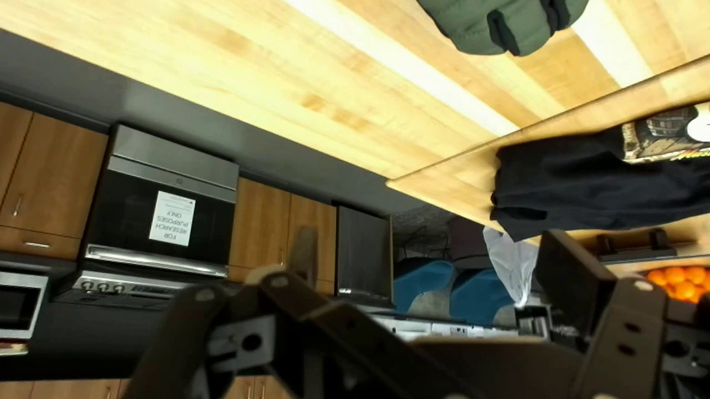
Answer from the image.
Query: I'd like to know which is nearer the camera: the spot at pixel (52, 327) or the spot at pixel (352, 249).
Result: The spot at pixel (52, 327)
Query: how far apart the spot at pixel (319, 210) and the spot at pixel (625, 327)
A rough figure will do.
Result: About 3.3 meters
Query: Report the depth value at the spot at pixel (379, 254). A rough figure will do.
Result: About 3.8 meters
